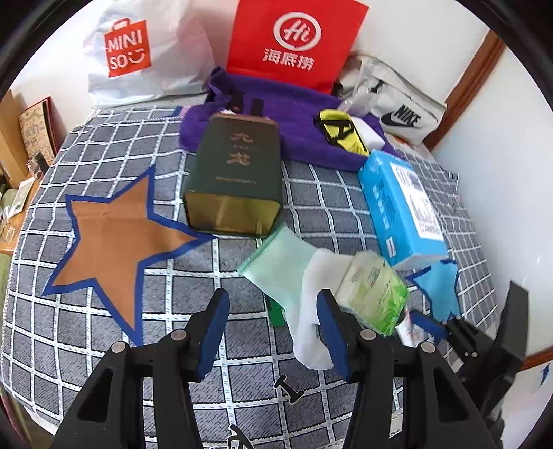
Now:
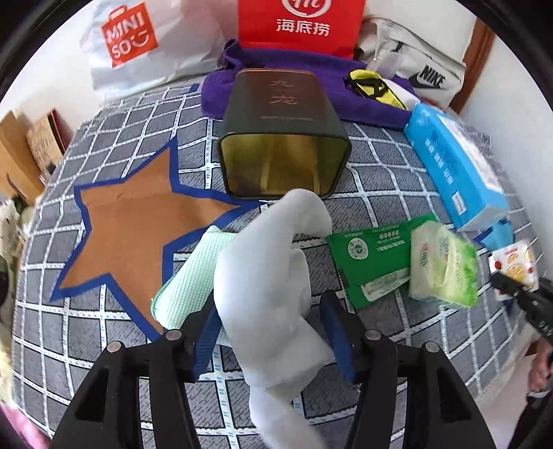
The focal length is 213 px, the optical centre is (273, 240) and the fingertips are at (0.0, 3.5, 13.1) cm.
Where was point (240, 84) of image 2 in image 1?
[210, 133]
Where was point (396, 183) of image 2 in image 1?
[333, 226]
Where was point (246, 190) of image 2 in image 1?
[203, 225]
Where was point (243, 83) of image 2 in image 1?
[212, 132]
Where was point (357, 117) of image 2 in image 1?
[314, 161]
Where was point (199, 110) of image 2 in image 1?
[176, 140]
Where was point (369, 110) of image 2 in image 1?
[327, 155]
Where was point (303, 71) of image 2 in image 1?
[268, 119]
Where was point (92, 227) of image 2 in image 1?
[81, 236]
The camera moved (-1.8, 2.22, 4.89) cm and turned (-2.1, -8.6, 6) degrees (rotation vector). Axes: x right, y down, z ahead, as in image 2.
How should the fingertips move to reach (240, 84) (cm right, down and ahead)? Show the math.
In image 1: (210, 133)
Lens distortion: too large to triangulate
Estimated depth ≈ 13.7 cm
Right of the camera ≈ -2.6 cm
Down from the camera ≈ -12.7 cm
From the fingertips = (right, down, depth) − fingertips = (-2.6, -12.7, 13.7) − (0.0, 3.5, 13.1) = (-2.6, -16.2, 0.6) cm
If I closed now, would that point be between the fingertips? no
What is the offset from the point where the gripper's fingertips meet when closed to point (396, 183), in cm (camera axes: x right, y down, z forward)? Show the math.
In image 1: (333, 226)
Lens distortion: too large to triangulate
Estimated depth ≈ 17.9 cm
Right of the camera ≈ 12.2 cm
Down from the camera ≈ -5.6 cm
From the fingertips = (right, down, depth) − fingertips = (12.2, -5.6, 17.9) − (0.0, 3.5, 13.1) = (12.2, -9.1, 4.8) cm
If I closed now, would that point be between the fingertips? no
